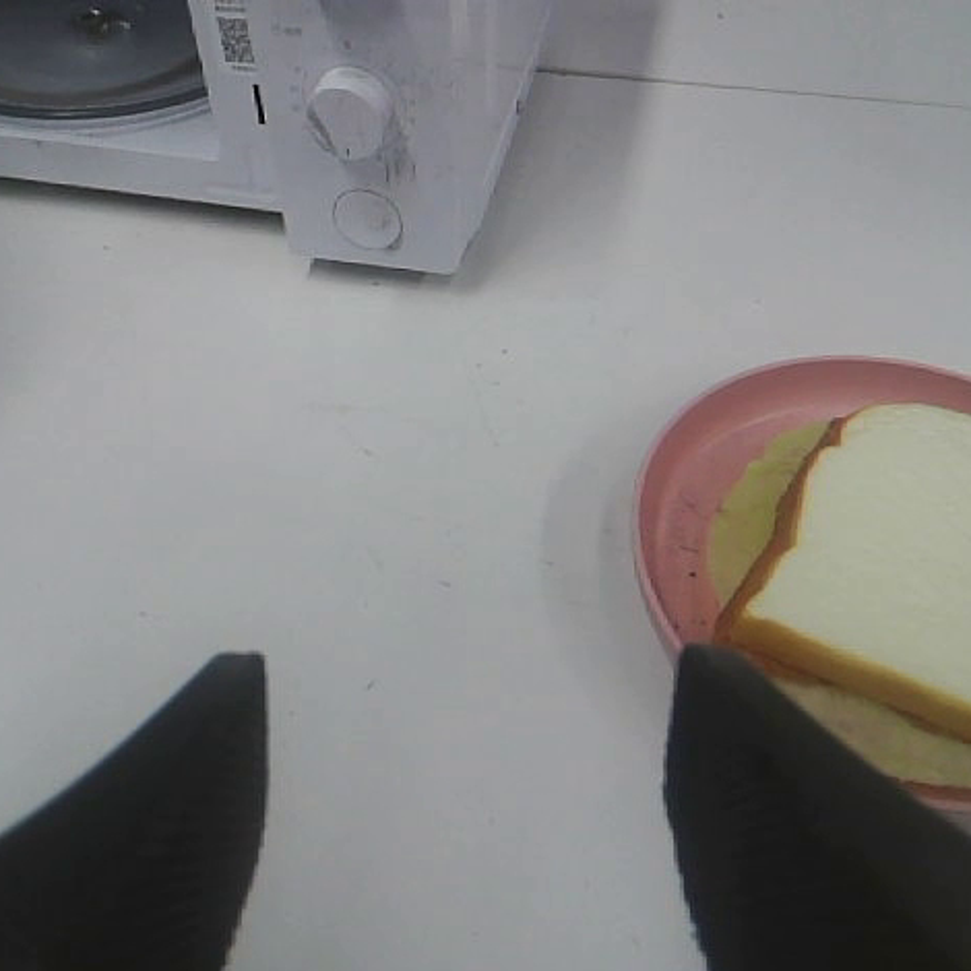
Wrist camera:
**Tell me whether the jaws would still fall short of the sandwich at (932, 569) once pushed 300mm along their axis. (Y/N)**
N

**Tell me whether the jaws would still fall short of the plate at (684, 465) once pushed 700mm along their axis. (Y/N)**
N

**Left or right of the gripper: the plate at (684, 465)?**
Right

